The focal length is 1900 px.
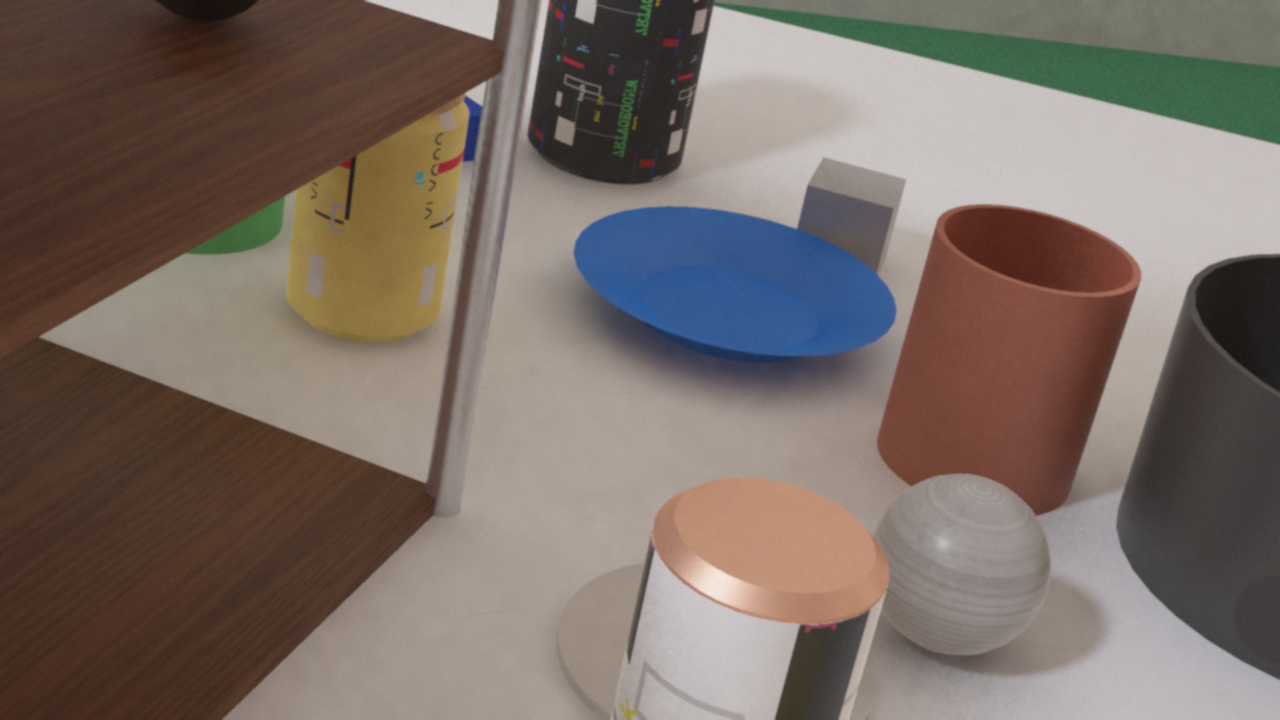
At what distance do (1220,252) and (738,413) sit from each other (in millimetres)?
373

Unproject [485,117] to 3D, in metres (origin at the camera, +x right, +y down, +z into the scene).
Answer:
(-0.047, -0.074, 0.577)

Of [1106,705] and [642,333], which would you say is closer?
[1106,705]

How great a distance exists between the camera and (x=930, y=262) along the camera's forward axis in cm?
70.0

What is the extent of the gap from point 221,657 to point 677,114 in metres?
0.45

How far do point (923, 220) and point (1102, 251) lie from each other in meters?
0.24

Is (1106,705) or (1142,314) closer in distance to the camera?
(1106,705)

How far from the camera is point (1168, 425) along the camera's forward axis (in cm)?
67.4

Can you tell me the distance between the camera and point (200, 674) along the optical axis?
1.758 feet

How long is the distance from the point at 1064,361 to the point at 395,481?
0.792ft

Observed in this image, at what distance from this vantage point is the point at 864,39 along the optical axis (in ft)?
13.81

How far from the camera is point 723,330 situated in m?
0.80

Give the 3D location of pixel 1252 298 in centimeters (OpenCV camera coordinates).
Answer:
(23.8, -2.4, 73.7)

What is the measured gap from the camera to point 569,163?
0.92 metres

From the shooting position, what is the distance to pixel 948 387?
69.5cm

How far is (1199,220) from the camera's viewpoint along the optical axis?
103.1 centimetres
